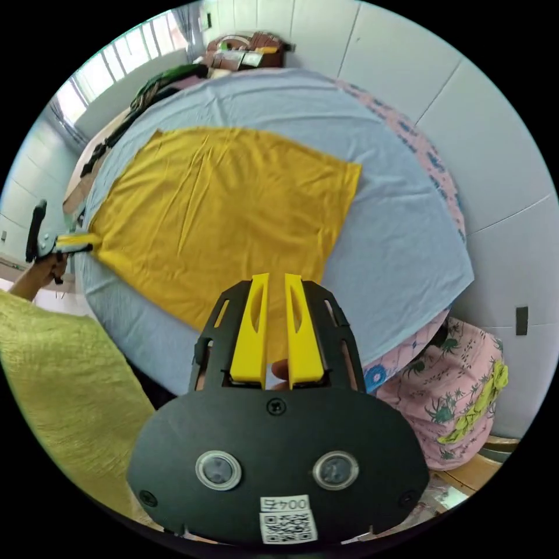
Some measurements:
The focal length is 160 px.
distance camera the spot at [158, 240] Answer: 26.4 centimeters.
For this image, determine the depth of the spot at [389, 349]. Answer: 26.2 centimeters.
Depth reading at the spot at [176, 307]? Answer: 25.0 centimeters.
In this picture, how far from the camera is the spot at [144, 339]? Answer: 24.9 centimeters.
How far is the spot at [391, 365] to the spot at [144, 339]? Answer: 50.1 centimeters.
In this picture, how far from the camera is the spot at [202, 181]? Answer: 28.1 centimeters.
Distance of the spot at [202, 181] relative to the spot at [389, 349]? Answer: 51.5 centimeters.
